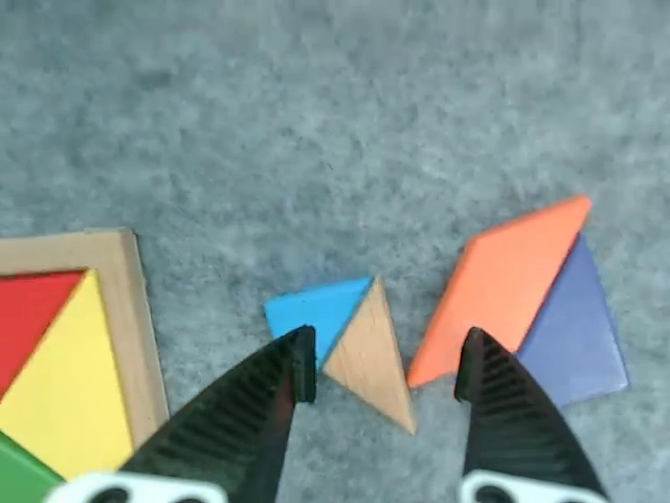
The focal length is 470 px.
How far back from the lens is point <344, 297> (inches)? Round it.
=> 6
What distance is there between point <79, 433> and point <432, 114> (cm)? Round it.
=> 15
